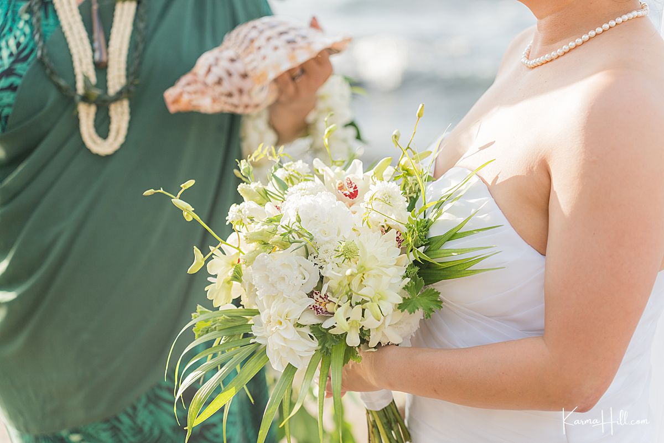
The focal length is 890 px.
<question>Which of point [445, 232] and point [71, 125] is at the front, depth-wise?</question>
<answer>point [445, 232]</answer>
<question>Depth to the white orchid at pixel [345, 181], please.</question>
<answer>1.07 m</answer>
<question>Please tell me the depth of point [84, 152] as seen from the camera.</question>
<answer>1.48 m</answer>
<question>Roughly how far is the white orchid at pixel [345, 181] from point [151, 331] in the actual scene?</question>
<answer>0.60 m</answer>
